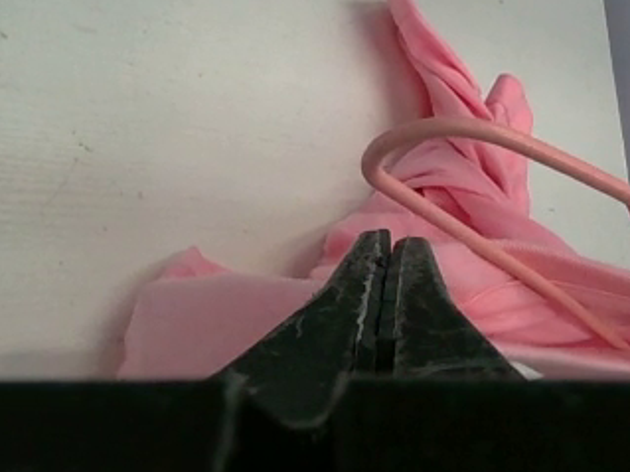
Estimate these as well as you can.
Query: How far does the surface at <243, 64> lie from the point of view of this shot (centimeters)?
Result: 42.0 centimeters
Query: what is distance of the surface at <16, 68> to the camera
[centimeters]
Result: 34.0 centimeters
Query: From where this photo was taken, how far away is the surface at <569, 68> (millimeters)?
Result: 670 millimeters
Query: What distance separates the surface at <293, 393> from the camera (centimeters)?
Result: 7.8 centimeters
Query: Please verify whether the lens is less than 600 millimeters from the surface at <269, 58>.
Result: Yes
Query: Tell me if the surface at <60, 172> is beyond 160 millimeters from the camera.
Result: Yes
